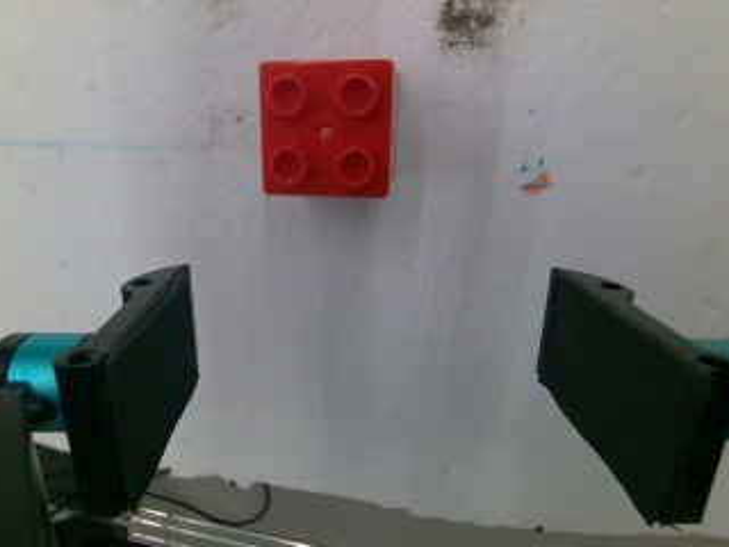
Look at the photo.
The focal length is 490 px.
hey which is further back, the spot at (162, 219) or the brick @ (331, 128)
I'd go with the spot at (162, 219).
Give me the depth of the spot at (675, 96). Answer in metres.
It's roughly 0.146 metres from the lens.
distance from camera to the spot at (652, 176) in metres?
Approximately 0.153 metres.
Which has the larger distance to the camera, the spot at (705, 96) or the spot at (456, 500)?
The spot at (456, 500) is further away.
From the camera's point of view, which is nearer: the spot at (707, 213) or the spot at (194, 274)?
The spot at (707, 213) sits closer.
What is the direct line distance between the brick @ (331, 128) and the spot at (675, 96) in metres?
roughly 0.100 metres
